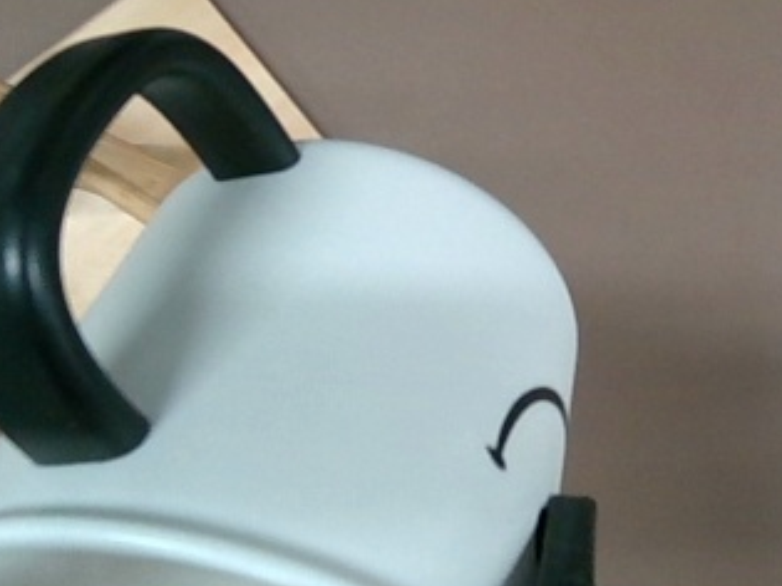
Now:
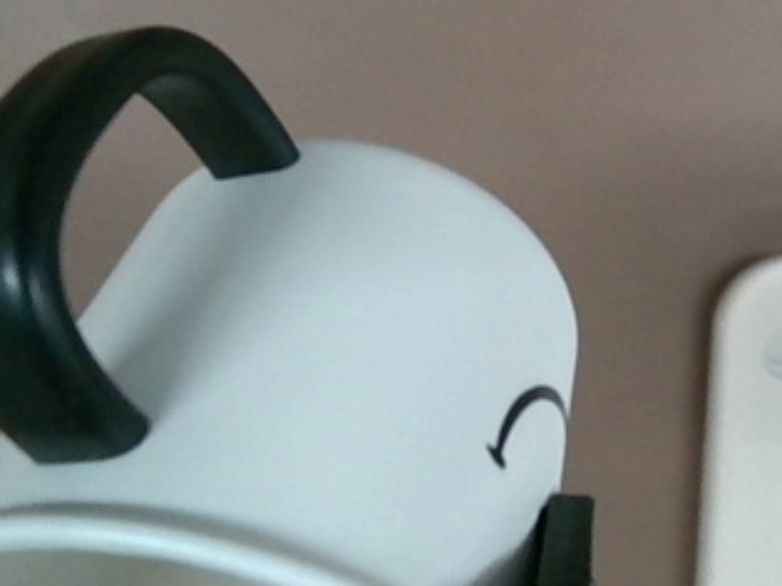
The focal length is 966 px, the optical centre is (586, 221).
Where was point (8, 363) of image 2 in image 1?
on the gripper
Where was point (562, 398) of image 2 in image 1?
moved
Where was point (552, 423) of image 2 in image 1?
moved
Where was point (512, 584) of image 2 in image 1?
on the gripper
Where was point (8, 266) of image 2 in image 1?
on the gripper
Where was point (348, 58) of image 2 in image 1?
out of view
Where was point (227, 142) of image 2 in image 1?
on the gripper
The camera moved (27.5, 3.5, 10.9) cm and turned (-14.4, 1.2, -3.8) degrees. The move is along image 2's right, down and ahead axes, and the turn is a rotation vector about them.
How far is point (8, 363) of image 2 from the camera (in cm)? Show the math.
In image 1: it moves with the camera, so can't triangulate
Depth by eye: about 10.1 cm
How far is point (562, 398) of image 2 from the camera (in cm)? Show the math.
In image 1: it moved, so can't triangulate
Depth by eye: about 16.0 cm
